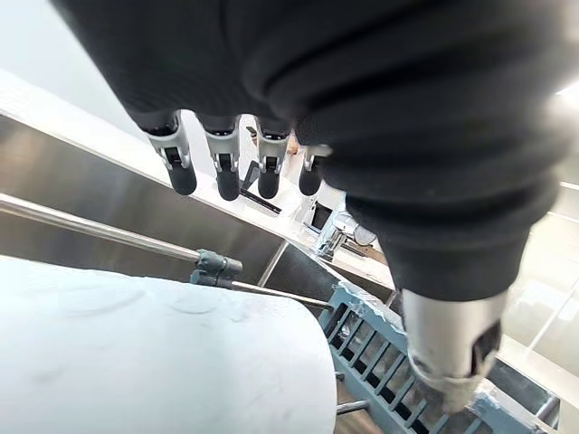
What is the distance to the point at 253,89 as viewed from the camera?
0.067 m

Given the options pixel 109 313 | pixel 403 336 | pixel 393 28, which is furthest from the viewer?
pixel 403 336

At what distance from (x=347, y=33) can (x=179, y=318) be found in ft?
0.246

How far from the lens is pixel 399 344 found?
290 millimetres

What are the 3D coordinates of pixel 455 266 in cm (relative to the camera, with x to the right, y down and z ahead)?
(3.5, 0.9, 6.2)

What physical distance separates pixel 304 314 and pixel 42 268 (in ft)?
0.249

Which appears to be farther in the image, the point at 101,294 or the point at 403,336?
the point at 403,336

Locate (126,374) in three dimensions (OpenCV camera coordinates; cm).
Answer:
(-3.8, 3.3, 6.0)

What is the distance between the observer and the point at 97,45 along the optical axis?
0.203 ft

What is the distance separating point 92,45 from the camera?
6.2cm

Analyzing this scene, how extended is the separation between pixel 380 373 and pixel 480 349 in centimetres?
24.8

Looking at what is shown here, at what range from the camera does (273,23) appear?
49 mm

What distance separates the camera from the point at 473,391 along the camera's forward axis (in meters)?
0.098

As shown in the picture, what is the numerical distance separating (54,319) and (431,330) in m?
0.094

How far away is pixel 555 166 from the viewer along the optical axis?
5.7 centimetres

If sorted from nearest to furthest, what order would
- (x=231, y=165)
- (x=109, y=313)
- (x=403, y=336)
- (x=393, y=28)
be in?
1. (x=393, y=28)
2. (x=109, y=313)
3. (x=231, y=165)
4. (x=403, y=336)

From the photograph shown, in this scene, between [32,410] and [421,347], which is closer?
[32,410]

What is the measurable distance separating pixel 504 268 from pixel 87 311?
0.100 m

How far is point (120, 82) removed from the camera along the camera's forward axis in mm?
72

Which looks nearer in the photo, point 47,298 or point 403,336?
point 47,298

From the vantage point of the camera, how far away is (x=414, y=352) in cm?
9.1

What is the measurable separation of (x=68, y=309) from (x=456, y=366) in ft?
0.347

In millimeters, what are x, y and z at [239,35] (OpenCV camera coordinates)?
(-12, -37, 54)
